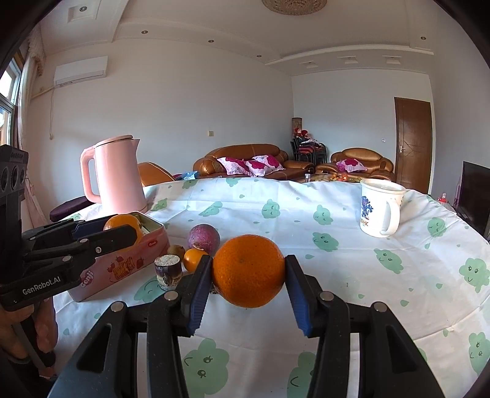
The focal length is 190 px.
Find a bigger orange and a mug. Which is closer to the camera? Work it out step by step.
Bigger orange: pixel (249, 270), depth: about 10.0 cm
Mug: pixel (382, 195), depth: about 26.7 cm
Comparison: 10.0 < 26.7
Closer to the camera: bigger orange
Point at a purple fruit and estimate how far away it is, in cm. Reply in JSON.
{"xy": [203, 237], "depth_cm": 26.6}
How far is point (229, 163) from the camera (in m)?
2.606
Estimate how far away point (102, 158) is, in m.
0.372
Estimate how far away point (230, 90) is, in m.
2.945
